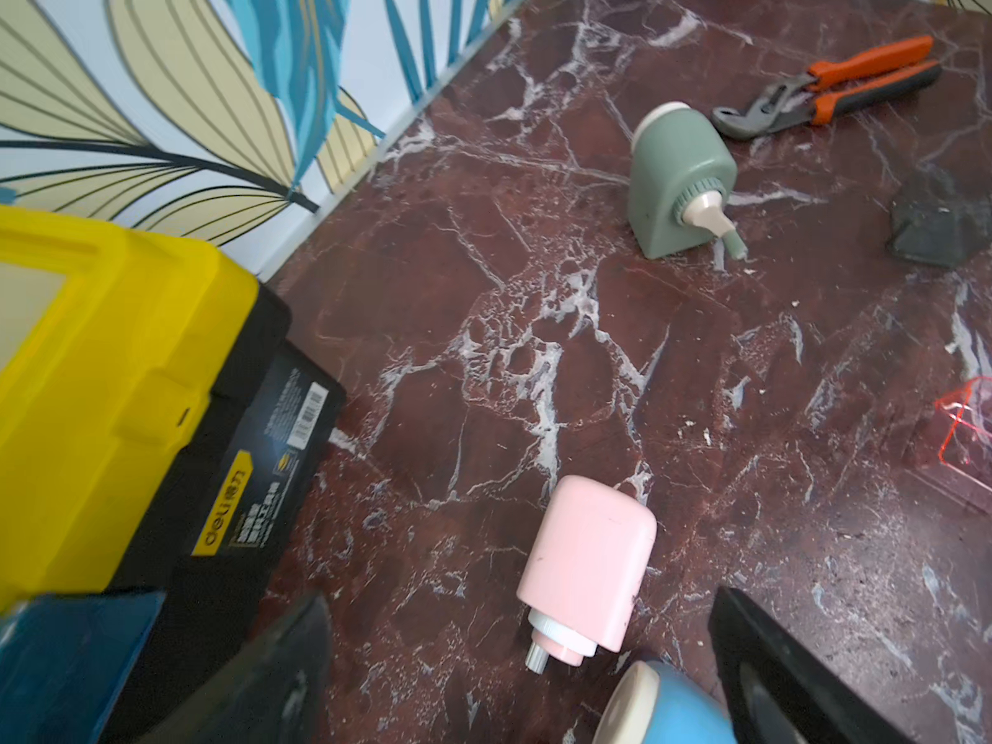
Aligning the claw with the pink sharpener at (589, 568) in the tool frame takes 0.032m to the right and 0.081m down.
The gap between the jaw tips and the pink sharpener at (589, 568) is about 0.115m.
